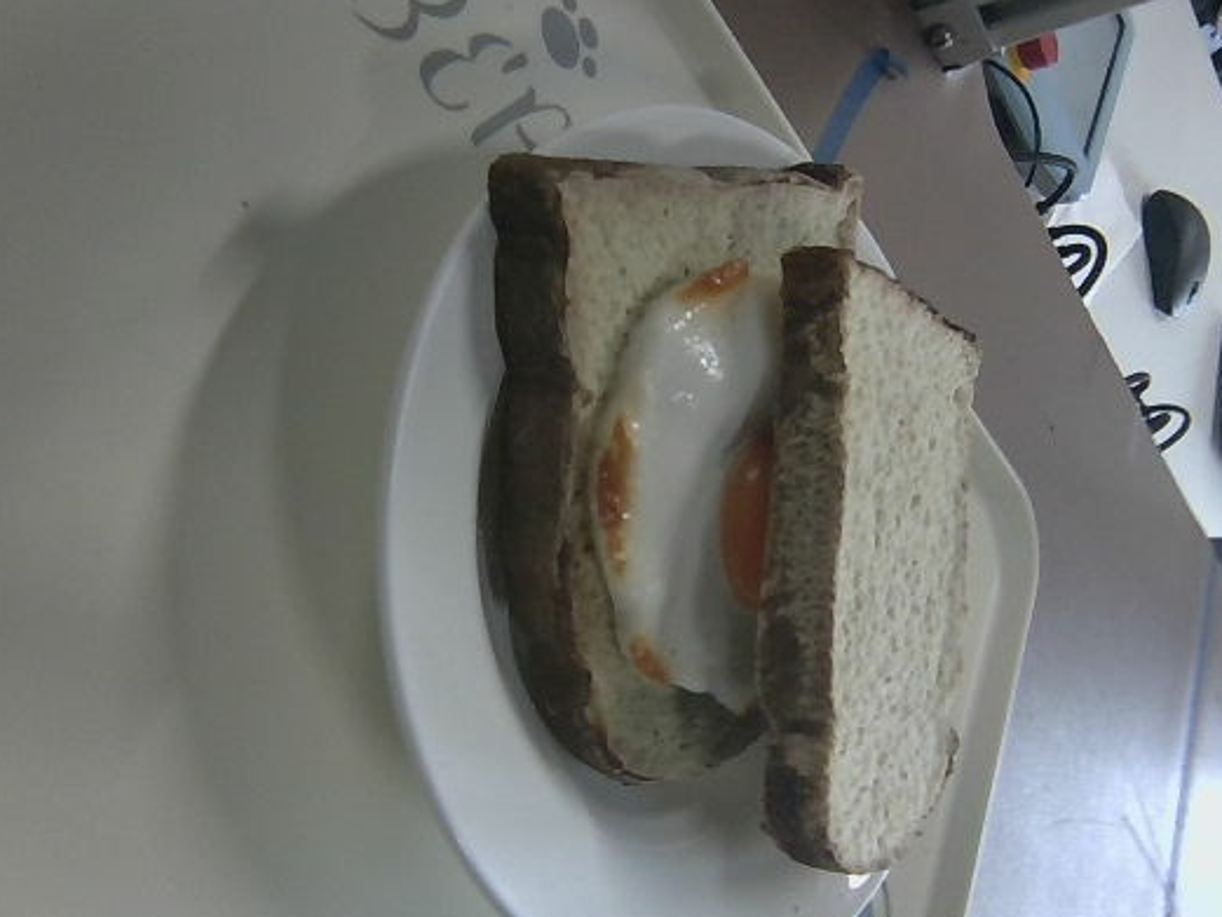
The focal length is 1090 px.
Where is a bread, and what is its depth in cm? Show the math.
Pixel: (864, 601)
Edge pixels: (846, 871), (885, 277)
Span in the image = √((885 - 846)² + (871 - 277)²) = 595 px
True span ≈ 13.1 cm
Distance from the camera = focal length × true span / span in the image = 1090 × 13.1 / 595 = 24.0 cm
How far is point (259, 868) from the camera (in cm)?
19.3
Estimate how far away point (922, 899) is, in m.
0.355
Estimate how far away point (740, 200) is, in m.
0.237
